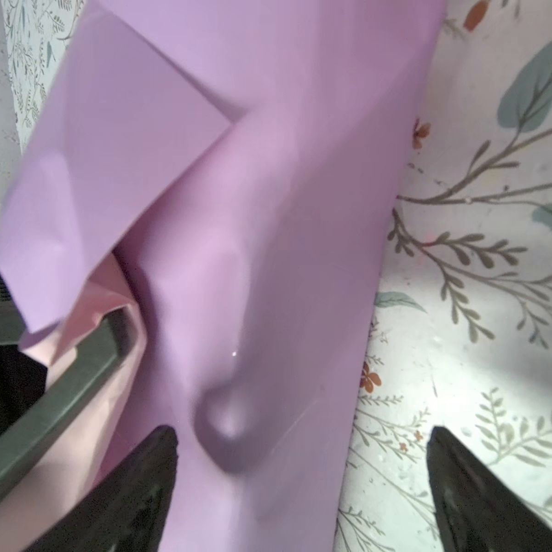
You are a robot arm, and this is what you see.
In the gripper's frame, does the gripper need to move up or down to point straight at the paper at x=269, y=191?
up
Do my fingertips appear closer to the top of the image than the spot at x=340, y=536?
yes
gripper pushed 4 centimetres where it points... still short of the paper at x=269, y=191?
no
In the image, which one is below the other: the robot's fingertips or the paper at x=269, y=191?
the robot's fingertips
